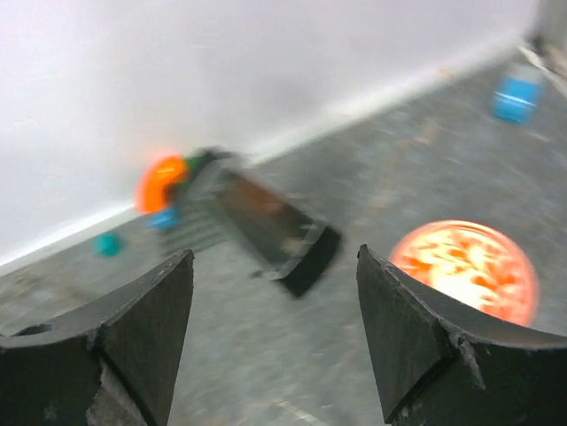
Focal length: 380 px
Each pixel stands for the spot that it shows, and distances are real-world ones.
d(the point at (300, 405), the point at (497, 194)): 0.299 m
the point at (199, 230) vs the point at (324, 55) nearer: the point at (324, 55)
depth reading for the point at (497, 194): 0.401 m
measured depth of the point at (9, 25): 0.329 m
